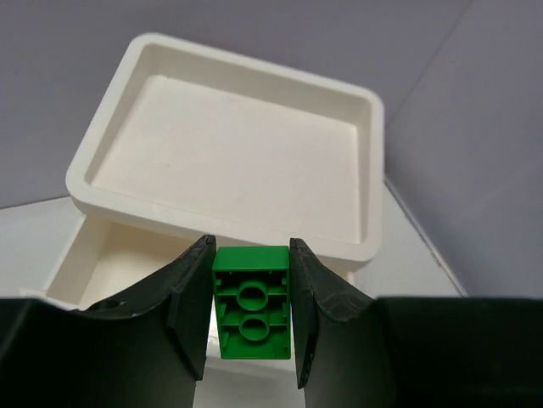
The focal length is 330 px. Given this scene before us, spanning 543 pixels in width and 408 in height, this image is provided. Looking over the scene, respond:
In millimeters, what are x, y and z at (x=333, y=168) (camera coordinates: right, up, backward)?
(69, 39, -341)

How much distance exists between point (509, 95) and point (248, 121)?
405 mm

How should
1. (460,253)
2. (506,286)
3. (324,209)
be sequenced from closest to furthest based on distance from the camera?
(324,209)
(506,286)
(460,253)

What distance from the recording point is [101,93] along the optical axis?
0.409m

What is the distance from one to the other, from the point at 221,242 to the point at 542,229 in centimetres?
49.1

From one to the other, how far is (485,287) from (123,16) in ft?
2.234

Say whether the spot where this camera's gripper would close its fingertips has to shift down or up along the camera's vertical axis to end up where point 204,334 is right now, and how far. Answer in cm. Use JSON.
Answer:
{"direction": "down", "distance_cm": 2.7}

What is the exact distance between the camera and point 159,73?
362 mm

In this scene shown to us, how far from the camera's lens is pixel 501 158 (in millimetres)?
515

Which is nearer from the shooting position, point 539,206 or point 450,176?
point 539,206

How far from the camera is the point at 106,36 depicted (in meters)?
0.351

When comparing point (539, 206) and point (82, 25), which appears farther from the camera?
point (539, 206)

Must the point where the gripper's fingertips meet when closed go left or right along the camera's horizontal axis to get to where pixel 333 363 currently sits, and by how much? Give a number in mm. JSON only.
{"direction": "right", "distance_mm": 17}

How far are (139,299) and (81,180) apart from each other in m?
0.225

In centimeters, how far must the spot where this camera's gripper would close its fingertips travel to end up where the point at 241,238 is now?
12.1

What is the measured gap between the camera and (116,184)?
0.923ft

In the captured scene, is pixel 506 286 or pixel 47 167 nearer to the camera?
pixel 47 167

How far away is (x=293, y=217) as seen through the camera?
301 mm

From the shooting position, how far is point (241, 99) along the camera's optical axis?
36.9 centimetres

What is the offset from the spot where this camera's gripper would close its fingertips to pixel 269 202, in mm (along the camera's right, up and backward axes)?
(9, 21, -154)

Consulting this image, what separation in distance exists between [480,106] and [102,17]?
0.544 m

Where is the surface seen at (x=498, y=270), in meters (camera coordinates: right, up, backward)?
(0.396, -0.107, -0.559)

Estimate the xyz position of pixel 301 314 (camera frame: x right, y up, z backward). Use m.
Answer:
(0.010, -0.030, -0.094)

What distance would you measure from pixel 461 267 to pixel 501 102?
0.295 metres

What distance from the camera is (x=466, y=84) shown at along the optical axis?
0.539 m

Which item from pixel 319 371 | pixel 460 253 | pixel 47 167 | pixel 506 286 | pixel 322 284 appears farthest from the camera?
pixel 460 253

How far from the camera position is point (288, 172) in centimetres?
32.6
